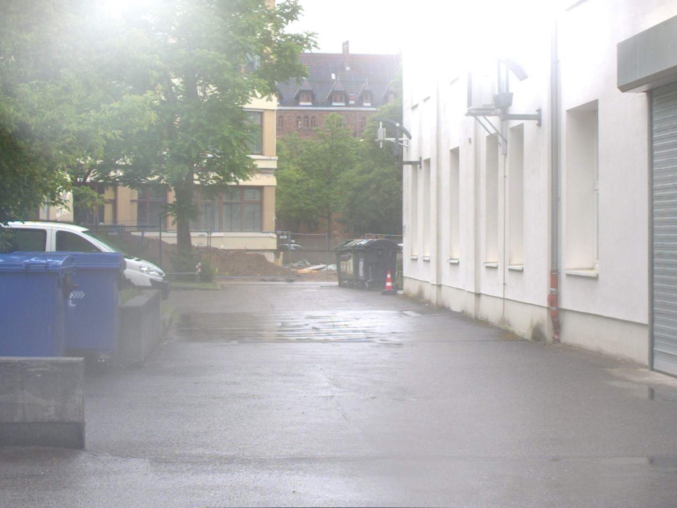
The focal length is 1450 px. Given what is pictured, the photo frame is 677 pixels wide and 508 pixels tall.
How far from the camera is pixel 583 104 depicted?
20.4 metres

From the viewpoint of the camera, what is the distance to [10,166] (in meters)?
20.1

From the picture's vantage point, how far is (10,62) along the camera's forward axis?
20.1 m

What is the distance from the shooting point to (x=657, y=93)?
16.7 metres

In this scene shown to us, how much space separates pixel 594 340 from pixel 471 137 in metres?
9.63

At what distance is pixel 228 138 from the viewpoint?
45608 mm

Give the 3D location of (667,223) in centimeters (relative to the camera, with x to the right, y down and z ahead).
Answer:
(375, -34, 1659)

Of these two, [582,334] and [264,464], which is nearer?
[264,464]

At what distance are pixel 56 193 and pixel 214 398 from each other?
11.0 m

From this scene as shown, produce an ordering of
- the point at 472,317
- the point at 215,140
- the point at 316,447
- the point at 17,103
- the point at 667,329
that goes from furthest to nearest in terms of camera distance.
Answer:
1. the point at 215,140
2. the point at 472,317
3. the point at 17,103
4. the point at 667,329
5. the point at 316,447

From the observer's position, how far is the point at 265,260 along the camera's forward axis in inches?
2675

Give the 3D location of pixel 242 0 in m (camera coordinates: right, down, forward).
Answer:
(-3.15, -8.26, 47.56)

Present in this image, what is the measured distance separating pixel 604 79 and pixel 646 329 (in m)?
3.68

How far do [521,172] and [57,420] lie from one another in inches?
616

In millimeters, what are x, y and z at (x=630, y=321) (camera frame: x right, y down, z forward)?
(3607, 826, 17949)

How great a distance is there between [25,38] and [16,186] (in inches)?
109

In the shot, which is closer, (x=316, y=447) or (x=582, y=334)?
(x=316, y=447)

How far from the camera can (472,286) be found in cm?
2883

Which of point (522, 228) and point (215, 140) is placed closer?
point (522, 228)

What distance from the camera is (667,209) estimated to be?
650 inches

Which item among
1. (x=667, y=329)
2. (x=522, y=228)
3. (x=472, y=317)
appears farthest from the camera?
(x=472, y=317)

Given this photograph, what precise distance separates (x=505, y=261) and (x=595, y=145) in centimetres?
558

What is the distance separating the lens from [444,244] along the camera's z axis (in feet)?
104
